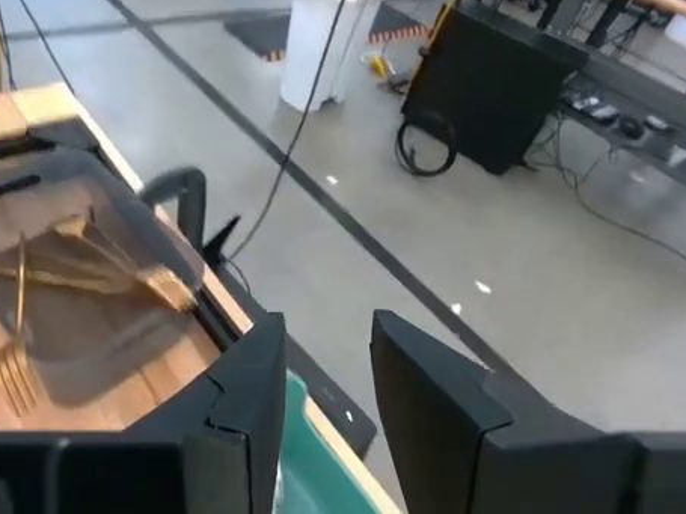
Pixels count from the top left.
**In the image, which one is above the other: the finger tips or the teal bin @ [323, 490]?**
The finger tips.

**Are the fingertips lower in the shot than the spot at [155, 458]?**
No.

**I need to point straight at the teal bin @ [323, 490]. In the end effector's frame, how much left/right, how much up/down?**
1.5 cm right, 22.7 cm down.

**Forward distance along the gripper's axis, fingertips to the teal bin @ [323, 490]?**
Approx. 16.5 cm.

